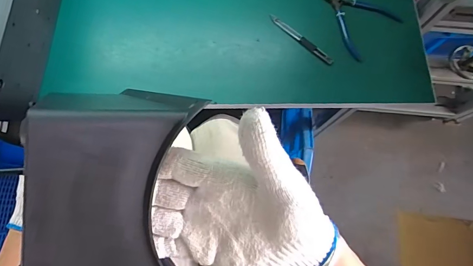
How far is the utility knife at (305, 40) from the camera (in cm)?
59.1
